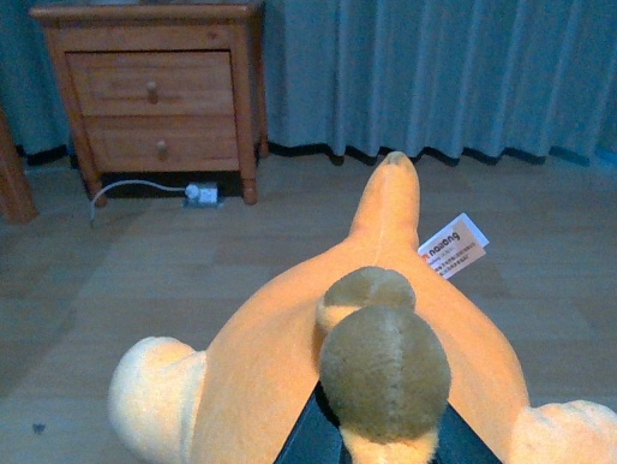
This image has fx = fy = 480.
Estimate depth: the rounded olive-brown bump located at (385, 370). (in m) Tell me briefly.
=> Close to 0.07 meters.
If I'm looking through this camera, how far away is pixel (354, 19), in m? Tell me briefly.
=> About 1.43 meters.
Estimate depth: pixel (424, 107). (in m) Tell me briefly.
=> Maybe 1.55 meters.
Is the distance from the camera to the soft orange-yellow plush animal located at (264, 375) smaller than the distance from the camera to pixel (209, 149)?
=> Yes.
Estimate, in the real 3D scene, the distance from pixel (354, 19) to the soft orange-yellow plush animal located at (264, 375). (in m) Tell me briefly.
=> It comes to 1.48 meters.
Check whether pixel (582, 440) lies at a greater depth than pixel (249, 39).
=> No.
